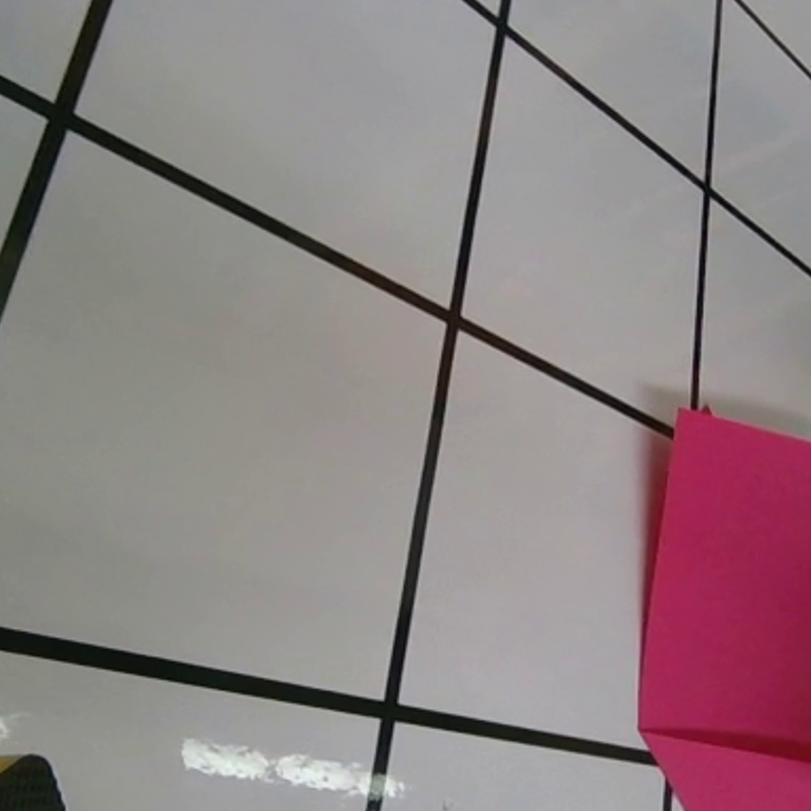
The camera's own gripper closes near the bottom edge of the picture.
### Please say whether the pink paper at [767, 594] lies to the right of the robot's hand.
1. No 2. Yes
2.

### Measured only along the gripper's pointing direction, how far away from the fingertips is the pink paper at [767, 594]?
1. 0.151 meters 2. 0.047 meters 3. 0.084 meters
1.

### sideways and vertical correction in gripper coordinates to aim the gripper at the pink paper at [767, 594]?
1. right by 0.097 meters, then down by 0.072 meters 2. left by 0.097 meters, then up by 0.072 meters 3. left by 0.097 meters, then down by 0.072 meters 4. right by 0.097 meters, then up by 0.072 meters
1.

